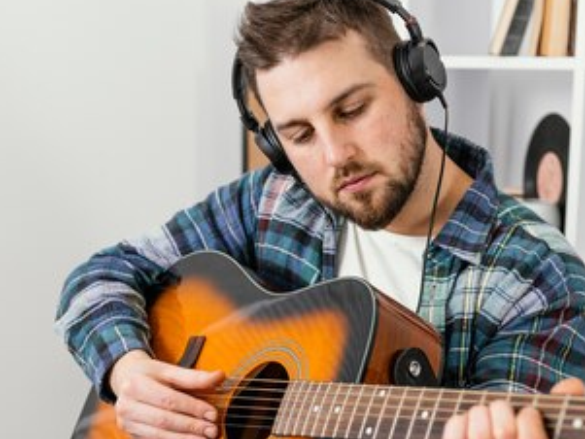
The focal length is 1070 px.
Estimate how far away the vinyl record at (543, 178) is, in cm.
208.3
